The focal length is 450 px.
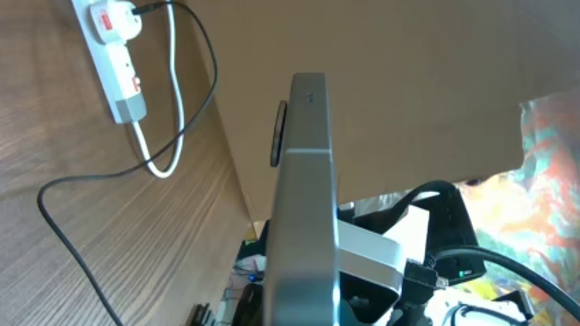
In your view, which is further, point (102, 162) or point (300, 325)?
point (102, 162)

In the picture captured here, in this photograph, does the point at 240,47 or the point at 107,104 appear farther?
the point at 240,47

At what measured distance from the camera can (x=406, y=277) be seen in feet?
0.60

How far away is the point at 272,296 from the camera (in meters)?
0.06

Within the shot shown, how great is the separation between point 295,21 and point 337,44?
0.325ft

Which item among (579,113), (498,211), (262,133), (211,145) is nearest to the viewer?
(211,145)

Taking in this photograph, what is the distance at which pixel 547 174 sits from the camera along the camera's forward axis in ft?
8.04

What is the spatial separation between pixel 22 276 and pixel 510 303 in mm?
467

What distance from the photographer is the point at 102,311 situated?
0.48 metres

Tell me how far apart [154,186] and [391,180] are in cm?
56.0

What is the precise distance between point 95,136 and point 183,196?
0.23 m

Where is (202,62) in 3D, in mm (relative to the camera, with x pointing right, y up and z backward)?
(-184, 212, -946)

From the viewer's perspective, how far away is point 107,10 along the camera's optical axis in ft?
1.69

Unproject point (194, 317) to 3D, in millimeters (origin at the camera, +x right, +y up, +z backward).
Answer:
(-146, -237, -685)

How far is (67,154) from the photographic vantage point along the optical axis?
471mm

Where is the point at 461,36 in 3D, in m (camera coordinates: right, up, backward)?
(0.348, 0.257, -0.885)

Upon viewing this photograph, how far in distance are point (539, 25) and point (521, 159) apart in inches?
11.27

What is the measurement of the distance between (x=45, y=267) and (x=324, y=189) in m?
0.41

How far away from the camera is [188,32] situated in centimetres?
89.4

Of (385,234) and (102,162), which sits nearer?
(385,234)

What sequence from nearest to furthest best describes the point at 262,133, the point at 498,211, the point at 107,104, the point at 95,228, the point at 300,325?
the point at 300,325
the point at 95,228
the point at 107,104
the point at 262,133
the point at 498,211

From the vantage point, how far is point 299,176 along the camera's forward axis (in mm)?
82

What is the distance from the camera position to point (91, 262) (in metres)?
0.48
